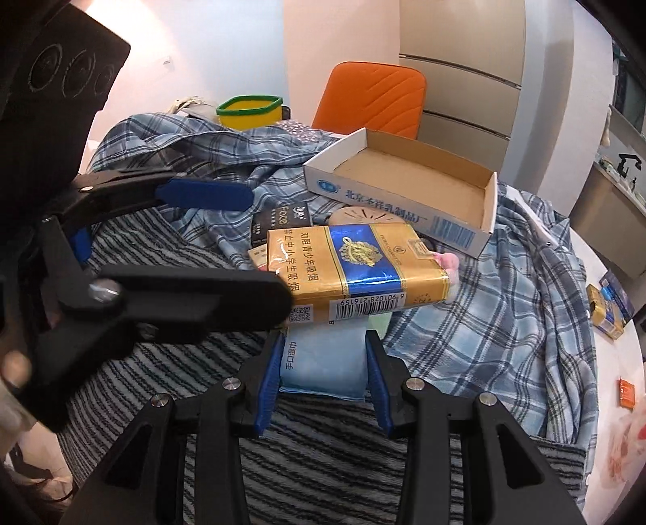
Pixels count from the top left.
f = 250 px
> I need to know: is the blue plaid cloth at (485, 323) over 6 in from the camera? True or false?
True.
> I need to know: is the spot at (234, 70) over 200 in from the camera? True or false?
False.
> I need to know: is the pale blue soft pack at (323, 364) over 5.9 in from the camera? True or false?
False.
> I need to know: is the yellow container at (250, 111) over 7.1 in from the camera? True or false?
True.
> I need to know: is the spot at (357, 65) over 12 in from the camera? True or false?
True.
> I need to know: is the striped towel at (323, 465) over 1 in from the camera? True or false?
True.
